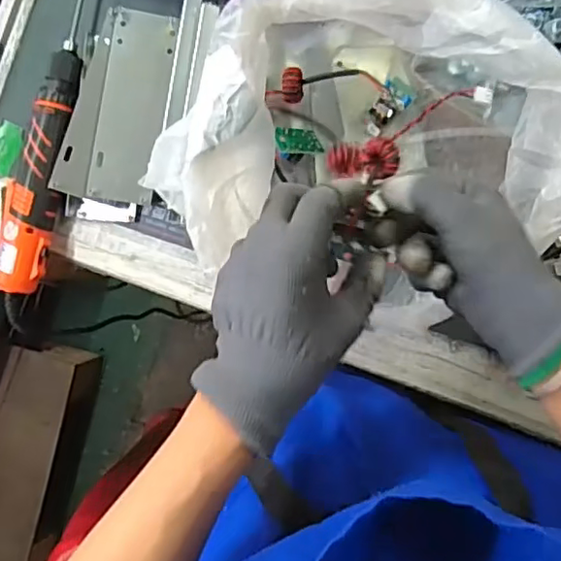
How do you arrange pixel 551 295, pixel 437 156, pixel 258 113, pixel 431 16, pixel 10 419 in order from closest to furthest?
pixel 551 295, pixel 431 16, pixel 258 113, pixel 437 156, pixel 10 419

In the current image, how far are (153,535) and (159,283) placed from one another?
293 millimetres

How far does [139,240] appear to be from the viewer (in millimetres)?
581

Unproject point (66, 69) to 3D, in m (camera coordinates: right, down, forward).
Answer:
(-0.205, -0.203, 0.570)

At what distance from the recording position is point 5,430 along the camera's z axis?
1.32 m

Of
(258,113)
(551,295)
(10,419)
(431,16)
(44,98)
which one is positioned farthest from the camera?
(10,419)

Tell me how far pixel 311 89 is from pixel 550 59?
0.21m

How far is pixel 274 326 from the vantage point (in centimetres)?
31.8

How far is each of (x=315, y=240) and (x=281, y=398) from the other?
0.09 metres

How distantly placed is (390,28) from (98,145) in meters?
0.30

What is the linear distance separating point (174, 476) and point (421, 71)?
35.9 cm

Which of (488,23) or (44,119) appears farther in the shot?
(44,119)

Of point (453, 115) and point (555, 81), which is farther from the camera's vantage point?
point (453, 115)

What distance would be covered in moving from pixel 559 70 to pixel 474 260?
0.14 metres

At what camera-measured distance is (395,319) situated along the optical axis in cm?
47.6

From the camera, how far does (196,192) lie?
1.435ft

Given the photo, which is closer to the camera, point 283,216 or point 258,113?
point 283,216

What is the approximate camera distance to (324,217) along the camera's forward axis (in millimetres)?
324

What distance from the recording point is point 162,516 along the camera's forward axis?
1.051 ft

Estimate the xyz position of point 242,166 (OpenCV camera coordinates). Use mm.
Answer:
(-29, -87, 454)

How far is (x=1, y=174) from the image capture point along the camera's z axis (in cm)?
60.7

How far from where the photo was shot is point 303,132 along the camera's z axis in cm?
49.6

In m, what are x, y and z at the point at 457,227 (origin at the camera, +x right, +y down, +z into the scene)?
(0.100, -0.030, 0.334)
